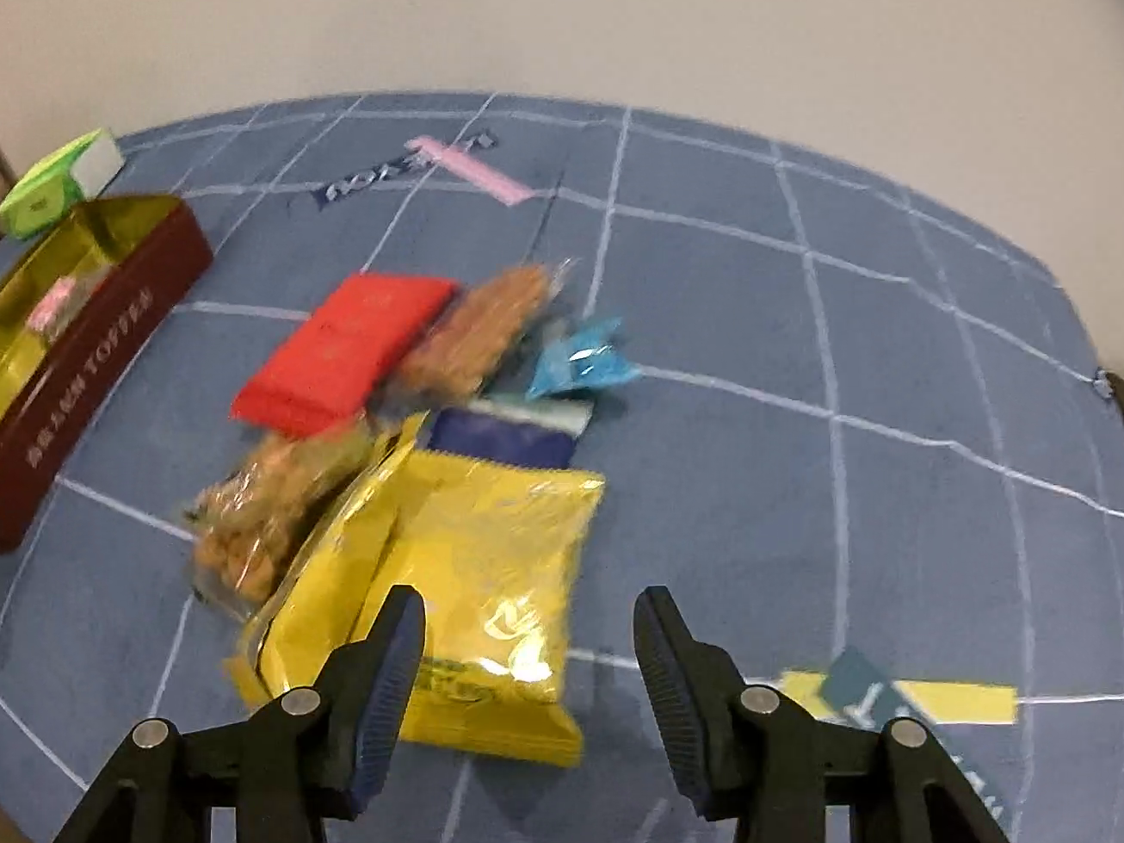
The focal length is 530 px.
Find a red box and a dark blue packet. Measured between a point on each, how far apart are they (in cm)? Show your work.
Red box: pixel (350, 347), depth ≈ 21.0 cm
Dark blue packet: pixel (505, 437), depth ≈ 19.6 cm
Gap in the image plane ≈ 7.7 cm
Depth gap = 21.0 - 19.6 = 1.4 cm
Distance = sqrt(gap in the image plane^2 + depth gap^2) = sqrt(7.7^2 + 1.4^2) = 7.8 cm
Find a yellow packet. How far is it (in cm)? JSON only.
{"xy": [471, 576], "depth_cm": 15.1}
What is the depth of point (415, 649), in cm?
10.4
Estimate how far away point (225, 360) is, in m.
0.24
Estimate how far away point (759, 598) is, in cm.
18.0
